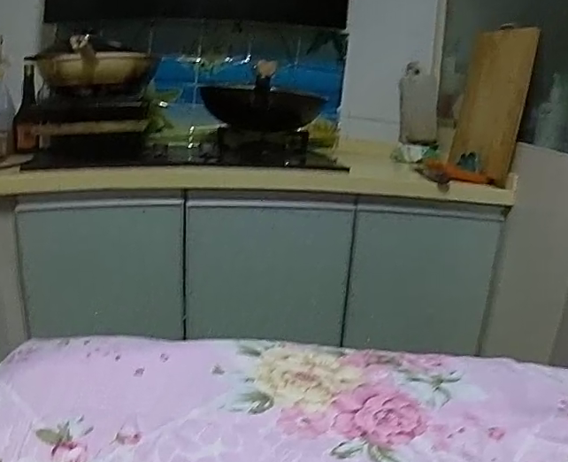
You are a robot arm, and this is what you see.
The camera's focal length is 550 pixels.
Point (479, 122) lies at roughly one hundred thirty-two centimetres from the camera.
Comparing point (321, 388) and point (483, 311), the smaller distance from the camera belongs to point (321, 388).
From the lens, point (426, 346) is about one hundred thirty centimetres away.
Of point (191, 324) and point (364, 97), the one in front from the camera's view is point (191, 324).
The distance between the lens and point (405, 308) is one hundred twenty-six centimetres.
